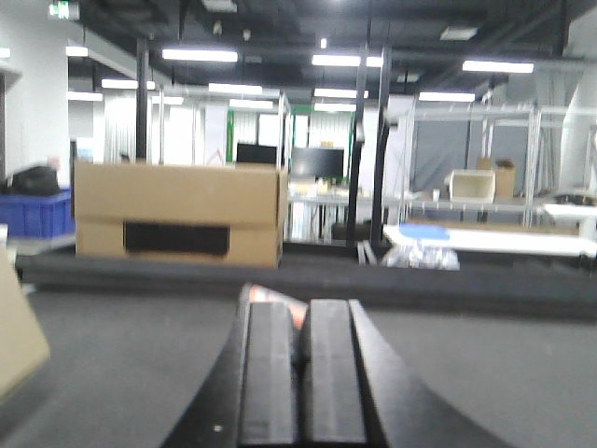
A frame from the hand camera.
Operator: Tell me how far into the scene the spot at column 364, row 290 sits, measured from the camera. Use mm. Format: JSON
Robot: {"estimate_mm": 1021}
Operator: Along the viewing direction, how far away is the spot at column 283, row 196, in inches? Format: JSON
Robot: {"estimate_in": 43.9}
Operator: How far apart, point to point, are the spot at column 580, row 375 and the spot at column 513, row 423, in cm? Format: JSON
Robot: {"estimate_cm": 21.1}
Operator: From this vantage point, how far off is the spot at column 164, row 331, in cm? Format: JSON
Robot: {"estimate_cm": 84.9}
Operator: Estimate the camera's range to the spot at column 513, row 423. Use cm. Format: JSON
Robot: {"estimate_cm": 57.9}
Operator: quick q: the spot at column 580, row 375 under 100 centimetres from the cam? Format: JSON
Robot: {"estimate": true}
